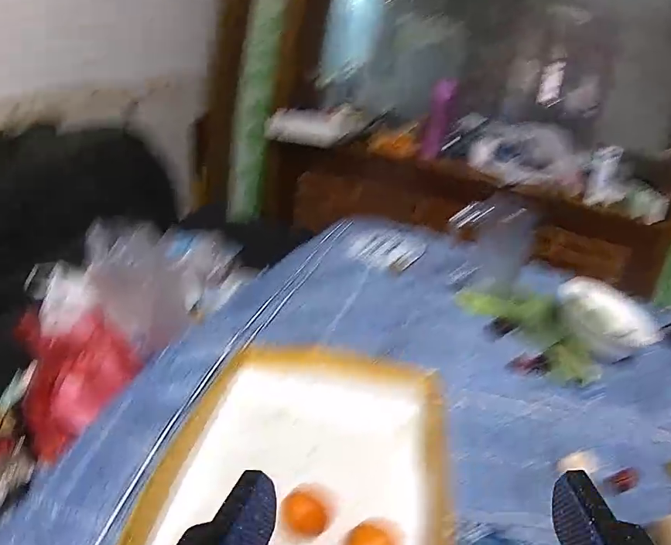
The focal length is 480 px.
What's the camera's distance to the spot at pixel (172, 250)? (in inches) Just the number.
43.1

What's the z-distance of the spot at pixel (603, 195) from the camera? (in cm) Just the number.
117.7

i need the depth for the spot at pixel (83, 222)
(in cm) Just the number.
106.0

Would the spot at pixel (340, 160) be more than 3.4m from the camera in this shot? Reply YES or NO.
NO.

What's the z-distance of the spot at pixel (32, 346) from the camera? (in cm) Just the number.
61.9

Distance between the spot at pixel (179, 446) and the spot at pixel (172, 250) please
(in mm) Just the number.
849

